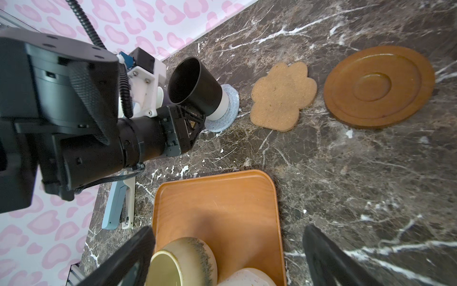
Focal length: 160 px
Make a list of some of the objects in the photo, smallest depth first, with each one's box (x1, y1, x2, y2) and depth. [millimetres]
- round wooden plate: [324, 46, 435, 128], 209 mm
- beige ceramic cup: [145, 237, 217, 286], 225 mm
- orange rectangular tray: [152, 170, 287, 286], 283 mm
- flower-shaped cork coaster: [250, 62, 317, 132], 289 mm
- black mug: [168, 57, 223, 116], 347 mm
- round gray coaster: [205, 84, 239, 133], 352 mm

